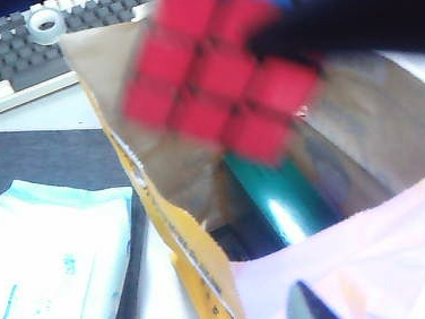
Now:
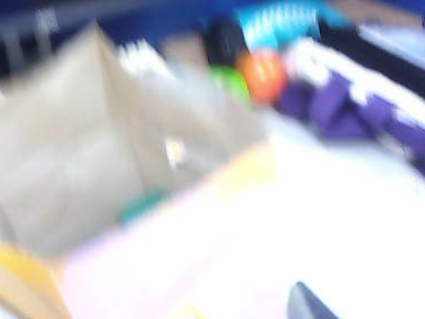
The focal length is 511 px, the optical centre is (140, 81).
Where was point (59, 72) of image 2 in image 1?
hidden
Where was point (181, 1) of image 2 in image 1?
out of view
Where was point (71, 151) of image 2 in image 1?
hidden
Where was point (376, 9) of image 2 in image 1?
out of view
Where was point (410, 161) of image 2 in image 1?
out of view
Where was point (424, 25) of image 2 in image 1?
out of view
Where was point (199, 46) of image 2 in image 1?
out of view
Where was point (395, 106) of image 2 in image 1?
out of view
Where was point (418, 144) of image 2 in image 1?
out of view
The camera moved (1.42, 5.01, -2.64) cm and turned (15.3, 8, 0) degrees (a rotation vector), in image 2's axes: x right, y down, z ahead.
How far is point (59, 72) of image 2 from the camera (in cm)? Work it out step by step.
Same point in image 1: hidden, so can't triangulate
Estimated depth ≈ 29.4 cm
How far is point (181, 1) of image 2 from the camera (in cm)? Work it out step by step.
Same point in image 1: out of view, so can't triangulate
Estimated depth ≈ 86.4 cm
